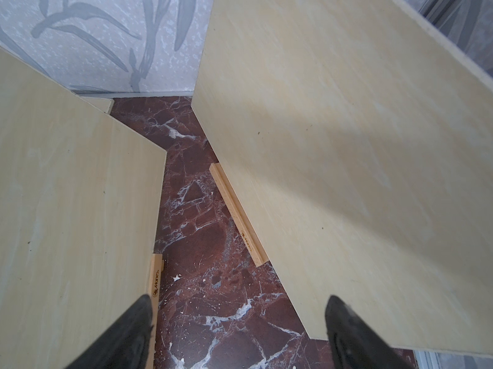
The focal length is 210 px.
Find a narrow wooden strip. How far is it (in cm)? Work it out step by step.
Pixel: (241, 219)
Endpoints: (213, 163), (263, 263)
Span in the image = sqrt((263 - 213)^2 + (263 - 163)^2) = 112 px
Actual span: about 19.0 cm
Depth = focal length * actual span / span in the image = 210 * 19.0 / 112 = 35.6 cm
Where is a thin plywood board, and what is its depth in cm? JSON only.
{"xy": [376, 149], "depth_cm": 17.7}
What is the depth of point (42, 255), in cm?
20.1
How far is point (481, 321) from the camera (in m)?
0.15
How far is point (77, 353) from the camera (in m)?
0.23
